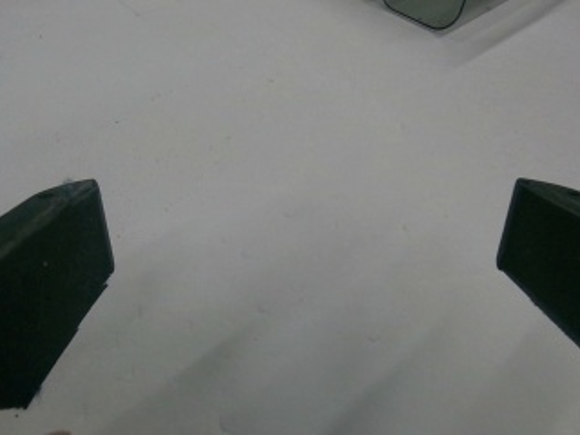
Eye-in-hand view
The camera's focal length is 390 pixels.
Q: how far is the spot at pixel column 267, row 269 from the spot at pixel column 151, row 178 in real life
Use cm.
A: 6.4 cm
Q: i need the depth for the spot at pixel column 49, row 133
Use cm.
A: 17.5 cm
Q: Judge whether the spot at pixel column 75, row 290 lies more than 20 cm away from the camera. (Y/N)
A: N
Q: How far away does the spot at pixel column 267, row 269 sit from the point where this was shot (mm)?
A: 140 mm
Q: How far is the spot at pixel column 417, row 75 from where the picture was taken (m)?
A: 0.221 m
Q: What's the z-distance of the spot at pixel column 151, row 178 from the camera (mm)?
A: 163 mm
